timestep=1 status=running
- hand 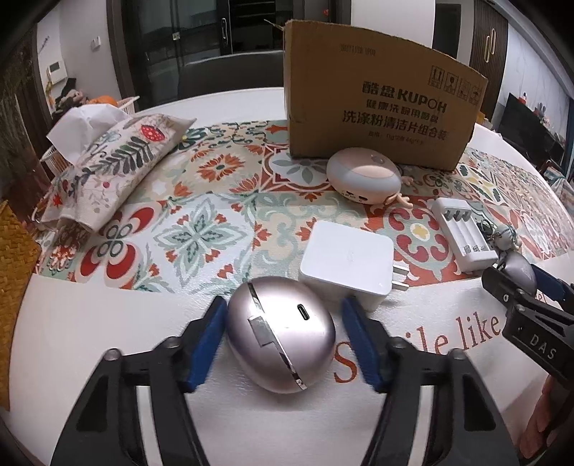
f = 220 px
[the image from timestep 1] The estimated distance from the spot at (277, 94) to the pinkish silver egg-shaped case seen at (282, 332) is 51.4 cm.
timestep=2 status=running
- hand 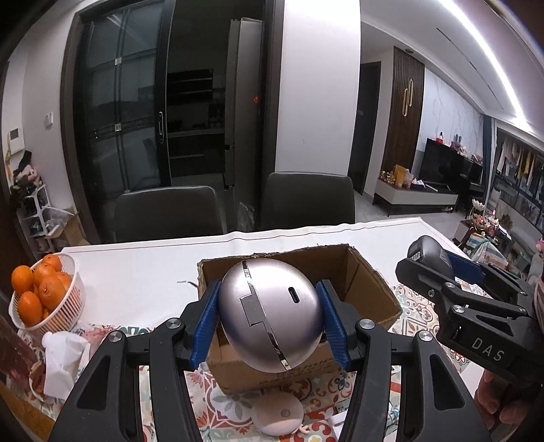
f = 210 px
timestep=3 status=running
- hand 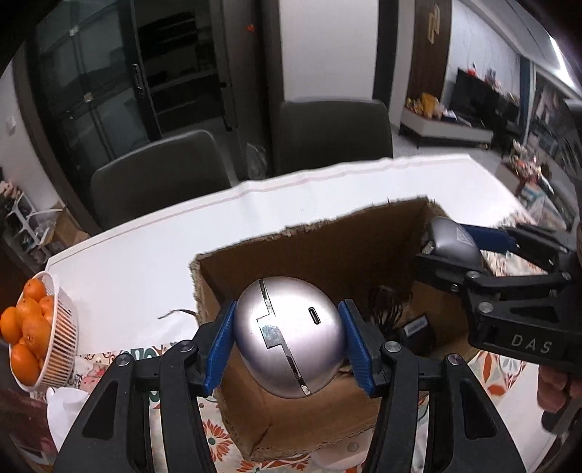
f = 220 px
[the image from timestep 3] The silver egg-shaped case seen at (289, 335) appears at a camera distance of 8.7 cm.
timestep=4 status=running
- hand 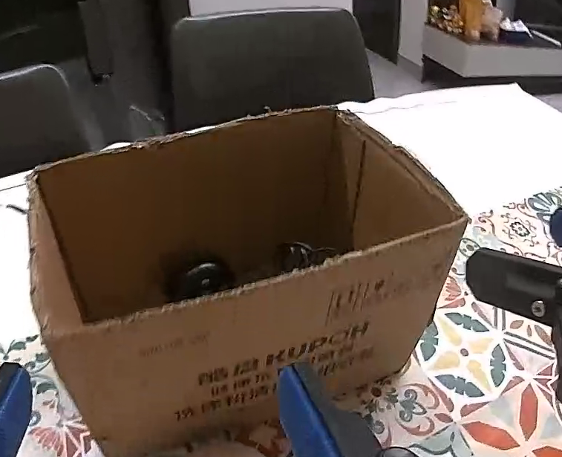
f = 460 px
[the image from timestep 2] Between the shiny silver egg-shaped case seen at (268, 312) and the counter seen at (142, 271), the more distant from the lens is the counter.
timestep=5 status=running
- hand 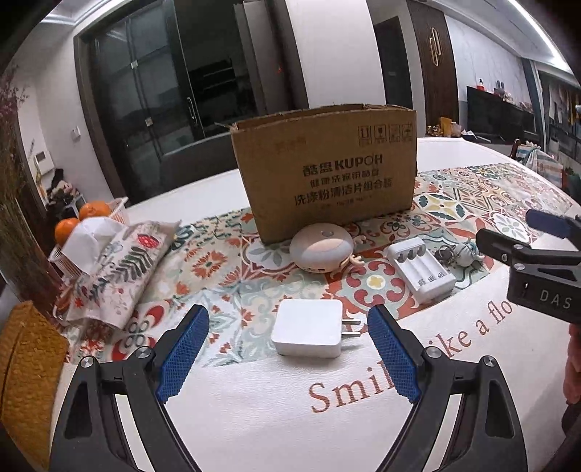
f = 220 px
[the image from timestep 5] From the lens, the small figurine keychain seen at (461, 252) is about 18.6 cm away.
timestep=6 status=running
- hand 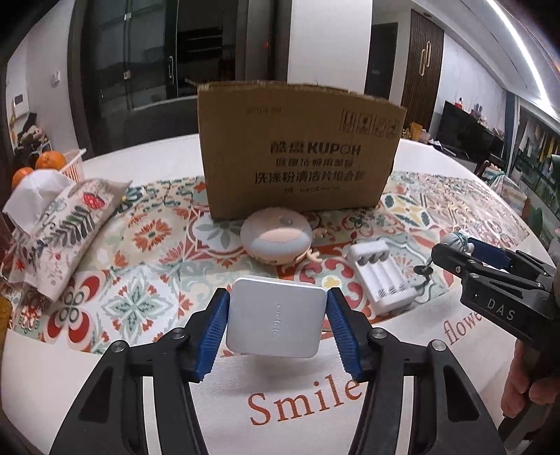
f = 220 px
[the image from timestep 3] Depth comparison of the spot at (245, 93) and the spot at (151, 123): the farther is the spot at (245, 93).
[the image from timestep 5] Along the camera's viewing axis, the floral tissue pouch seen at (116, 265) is 22.7 cm out.
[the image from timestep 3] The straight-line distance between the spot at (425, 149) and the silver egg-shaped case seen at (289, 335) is 279.4 cm.
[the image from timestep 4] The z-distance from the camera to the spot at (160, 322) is 18.5 cm.
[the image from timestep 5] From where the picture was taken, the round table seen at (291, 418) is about 12.6 cm away.
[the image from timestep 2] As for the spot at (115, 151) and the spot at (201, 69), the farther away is the spot at (201, 69).
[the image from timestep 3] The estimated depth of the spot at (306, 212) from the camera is 40.2 cm.
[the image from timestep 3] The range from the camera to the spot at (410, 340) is 21.3 cm.
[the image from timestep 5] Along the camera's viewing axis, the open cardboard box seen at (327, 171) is 24.3 cm out.
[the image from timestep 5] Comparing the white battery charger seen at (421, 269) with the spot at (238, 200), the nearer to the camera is the white battery charger seen at (421, 269).
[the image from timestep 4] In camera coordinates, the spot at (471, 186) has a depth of 54.3 cm.
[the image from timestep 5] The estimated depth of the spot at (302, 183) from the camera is 24.8 cm.
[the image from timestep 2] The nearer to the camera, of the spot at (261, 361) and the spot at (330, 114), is the spot at (261, 361).
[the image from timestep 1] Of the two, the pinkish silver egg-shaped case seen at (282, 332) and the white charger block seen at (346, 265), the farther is the white charger block.
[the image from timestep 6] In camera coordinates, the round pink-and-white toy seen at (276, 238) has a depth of 19.0 cm.
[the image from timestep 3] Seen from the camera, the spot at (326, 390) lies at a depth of 21.6 cm.
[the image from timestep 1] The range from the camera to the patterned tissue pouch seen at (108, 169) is 16.0 cm.
